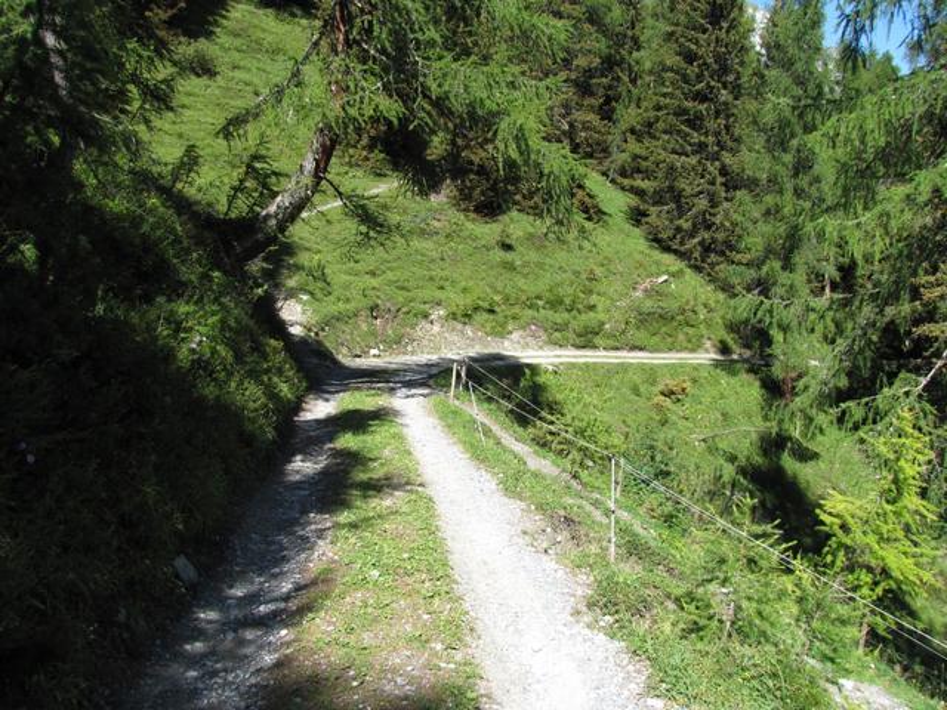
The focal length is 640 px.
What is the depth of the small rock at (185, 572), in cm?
629.7
